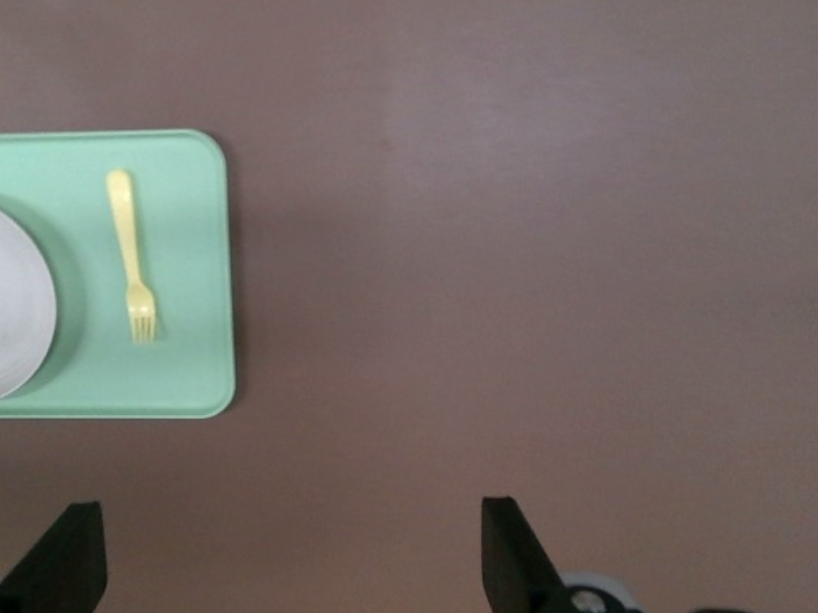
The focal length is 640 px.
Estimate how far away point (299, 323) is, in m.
0.594
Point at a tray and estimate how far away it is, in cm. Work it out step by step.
Position in the image: (42, 178)
Edge pixels: (22, 135), (28, 416)
Apparent span = sqrt((28 - 22)**2 + (416 - 135)**2) = 281 px
Real span ~ 26.5 cm
Depth = focal length * real span / apparent span = 640 * 26.5 / 281 = 60.4 cm
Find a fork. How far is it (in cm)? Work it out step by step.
Position in the image: (120, 186)
Edge pixels: (118, 169), (147, 341)
Apparent span = sqrt((147 - 118)**2 + (341 - 169)**2) = 174 px
Real span ~ 15.9 cm
Depth = focal length * real span / apparent span = 640 * 15.9 / 174 = 58.5 cm
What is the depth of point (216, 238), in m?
0.582
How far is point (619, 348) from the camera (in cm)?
58.4
